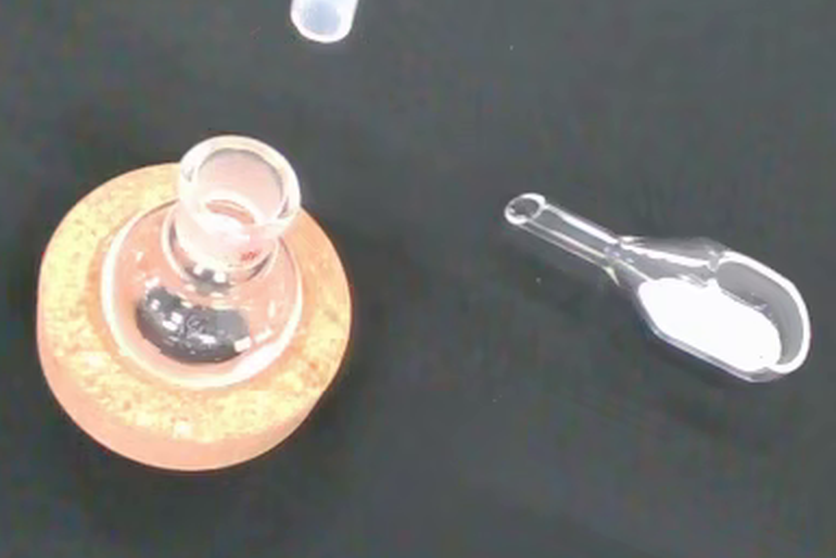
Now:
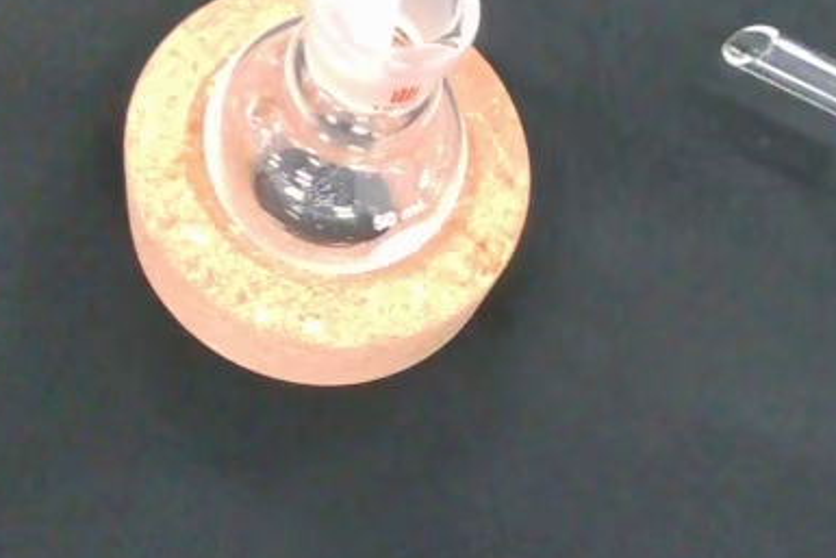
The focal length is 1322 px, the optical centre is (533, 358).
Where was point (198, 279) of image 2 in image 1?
[94, 392]
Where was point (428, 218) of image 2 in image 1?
[275, 342]
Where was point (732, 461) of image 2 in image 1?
[508, 526]
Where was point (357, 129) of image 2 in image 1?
[217, 279]
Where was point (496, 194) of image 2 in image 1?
[324, 326]
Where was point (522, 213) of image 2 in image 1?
[344, 341]
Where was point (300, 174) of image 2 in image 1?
[174, 314]
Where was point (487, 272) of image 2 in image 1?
[316, 386]
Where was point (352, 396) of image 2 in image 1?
[211, 477]
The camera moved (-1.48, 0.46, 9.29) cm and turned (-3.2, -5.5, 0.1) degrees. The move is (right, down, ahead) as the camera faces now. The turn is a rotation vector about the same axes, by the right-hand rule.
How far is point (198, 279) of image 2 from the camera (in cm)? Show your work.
Match in image 1: (94, 392)
Lens distortion: small
Without the rotation = (94, 392) rotated by (3.2, 5.5, -0.1) degrees = (231, 319)
Shift in y = 319 − 279 = 40 px
Pixels from centre = 319 − 358 = -39 px
Depth = (focal length × move down − pixels from centre × move ahead) ÷ shift = (1322 × 0.46 − (-39) × 9.29) ÷ 40 = (608.12 − (-362.31)) ÷ 40 = 970.43 ÷ 40 = 24.3 cm
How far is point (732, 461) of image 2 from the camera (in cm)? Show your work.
Match in image 1: (508, 526)
Lens distortion: small
Without the rotation = (508, 526) rotated by (3.2, 5.5, -0.1) degrees = (635, 452)
Shift in x = 635 − 732 = -97 px
Pixels from centre = 635 − 533 = 102 px
Depth = (focal length × move right − pixels from centre × move ahead) ÷ shift = (1322 × (-1.48) − 102 × 9.29) ÷ (-97) = (-1956.56 − 947.58) ÷ (-97) = -2904.14 ÷ (-97) = 29.9 cm
